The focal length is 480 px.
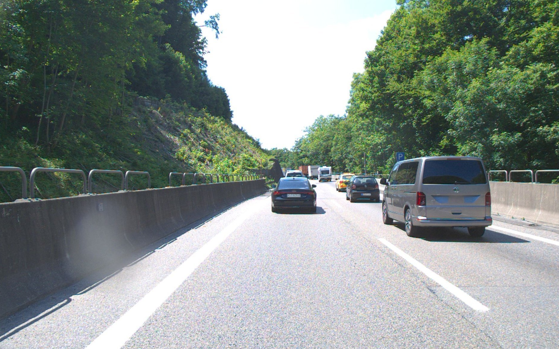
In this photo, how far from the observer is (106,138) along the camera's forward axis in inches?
1796

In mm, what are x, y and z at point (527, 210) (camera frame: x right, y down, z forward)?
(8285, 1151, 16046)

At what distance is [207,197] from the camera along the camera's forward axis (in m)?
19.2

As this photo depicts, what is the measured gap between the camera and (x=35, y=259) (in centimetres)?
599

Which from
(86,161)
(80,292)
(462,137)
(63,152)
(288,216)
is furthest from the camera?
(86,161)

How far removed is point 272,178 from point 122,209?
58911 mm

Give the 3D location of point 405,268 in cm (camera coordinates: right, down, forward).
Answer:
(211, 149, 805)

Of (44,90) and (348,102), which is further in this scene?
(348,102)

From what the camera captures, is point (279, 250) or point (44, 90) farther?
point (44, 90)

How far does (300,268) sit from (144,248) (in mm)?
3671

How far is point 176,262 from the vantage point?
853 centimetres

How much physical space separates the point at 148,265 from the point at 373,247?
4.75m

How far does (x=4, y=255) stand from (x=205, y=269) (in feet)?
10.6

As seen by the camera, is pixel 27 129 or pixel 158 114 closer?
pixel 27 129

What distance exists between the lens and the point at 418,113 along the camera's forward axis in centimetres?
4200

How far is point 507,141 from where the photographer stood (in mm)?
28691

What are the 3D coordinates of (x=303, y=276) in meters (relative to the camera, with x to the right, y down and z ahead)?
(0.37, 1.48, 7.40)

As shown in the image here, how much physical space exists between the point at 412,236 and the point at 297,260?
4.53m

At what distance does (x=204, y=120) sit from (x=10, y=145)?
44839mm

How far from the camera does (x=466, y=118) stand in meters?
30.9

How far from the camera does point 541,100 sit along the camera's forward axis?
3323 centimetres

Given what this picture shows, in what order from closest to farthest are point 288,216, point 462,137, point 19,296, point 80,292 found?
point 19,296, point 80,292, point 288,216, point 462,137

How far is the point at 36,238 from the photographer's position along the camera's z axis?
20.0 feet
